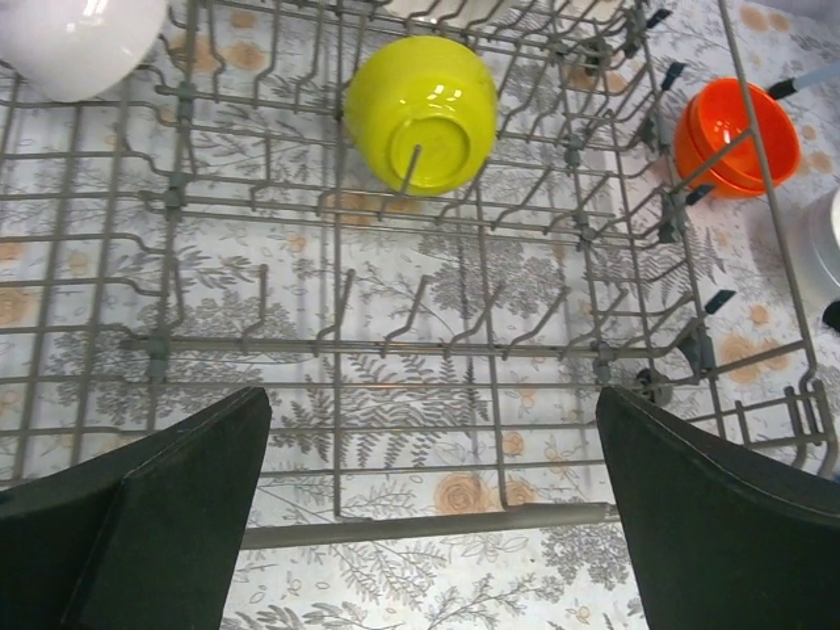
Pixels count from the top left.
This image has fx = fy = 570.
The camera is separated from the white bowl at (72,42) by 12.7 inches.
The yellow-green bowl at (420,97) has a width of 4.1 inches.
